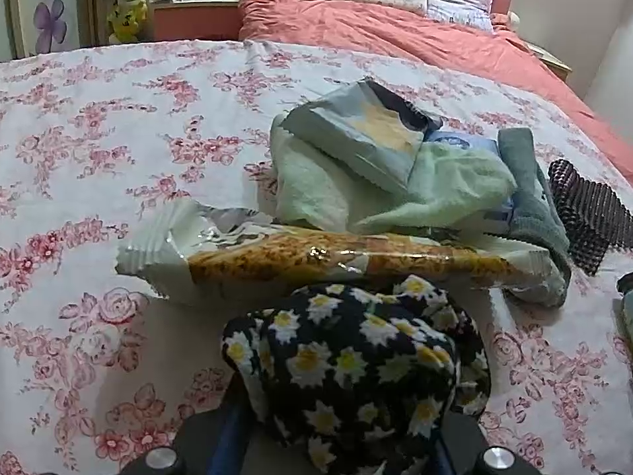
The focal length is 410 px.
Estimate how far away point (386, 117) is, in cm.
19.8
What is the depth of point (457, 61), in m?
1.30
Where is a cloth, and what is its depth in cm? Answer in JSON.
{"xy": [353, 374], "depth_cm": 9.0}
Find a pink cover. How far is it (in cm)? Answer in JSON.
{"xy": [272, 10], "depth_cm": 124.6}
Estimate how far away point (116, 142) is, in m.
0.20
